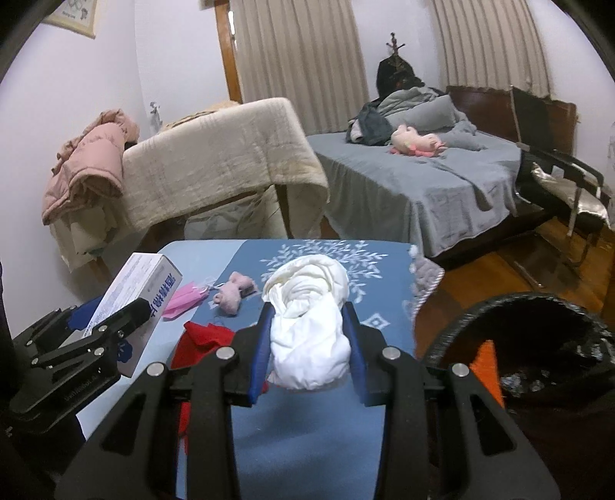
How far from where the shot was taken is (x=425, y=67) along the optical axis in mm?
2144

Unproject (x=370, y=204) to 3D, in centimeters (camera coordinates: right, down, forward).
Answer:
(27.1, -20.7, 99.6)

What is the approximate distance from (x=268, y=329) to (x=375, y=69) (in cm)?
323.8

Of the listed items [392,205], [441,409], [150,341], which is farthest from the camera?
[392,205]

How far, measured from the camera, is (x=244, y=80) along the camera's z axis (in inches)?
76.12

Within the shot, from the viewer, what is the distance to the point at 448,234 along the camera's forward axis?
0.82 meters

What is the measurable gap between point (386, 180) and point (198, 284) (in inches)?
29.77

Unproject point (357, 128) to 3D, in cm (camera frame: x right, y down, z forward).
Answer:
(35.0, -87.8, 149.3)

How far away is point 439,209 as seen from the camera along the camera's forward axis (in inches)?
29.63

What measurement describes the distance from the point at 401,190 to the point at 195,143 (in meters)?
0.68

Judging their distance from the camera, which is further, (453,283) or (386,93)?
(386,93)

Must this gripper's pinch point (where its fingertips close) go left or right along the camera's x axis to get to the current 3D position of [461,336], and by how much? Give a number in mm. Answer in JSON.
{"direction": "right", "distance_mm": 172}

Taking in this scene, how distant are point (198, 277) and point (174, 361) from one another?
202 millimetres

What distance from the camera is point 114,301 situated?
140 millimetres

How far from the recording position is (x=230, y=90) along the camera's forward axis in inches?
78.59

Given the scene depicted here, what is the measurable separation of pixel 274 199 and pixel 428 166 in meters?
1.40

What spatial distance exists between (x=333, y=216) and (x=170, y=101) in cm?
216.3

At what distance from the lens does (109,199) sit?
0.55 m

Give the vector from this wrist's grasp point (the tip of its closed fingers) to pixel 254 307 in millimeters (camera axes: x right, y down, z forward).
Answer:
(-78, 43, 196)

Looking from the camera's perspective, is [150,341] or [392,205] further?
[392,205]

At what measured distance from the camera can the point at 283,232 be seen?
5.135 feet

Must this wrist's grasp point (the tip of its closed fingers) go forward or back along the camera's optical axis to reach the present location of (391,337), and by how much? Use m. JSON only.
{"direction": "forward", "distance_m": 0.118}

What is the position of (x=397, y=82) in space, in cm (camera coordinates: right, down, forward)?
(106.3, -203.5, 213.6)

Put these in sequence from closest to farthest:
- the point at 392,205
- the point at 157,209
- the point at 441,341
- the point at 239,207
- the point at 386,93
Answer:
the point at 441,341, the point at 157,209, the point at 392,205, the point at 239,207, the point at 386,93

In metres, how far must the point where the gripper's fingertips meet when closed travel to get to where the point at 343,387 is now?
0.13

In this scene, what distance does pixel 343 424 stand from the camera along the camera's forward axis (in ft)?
0.58
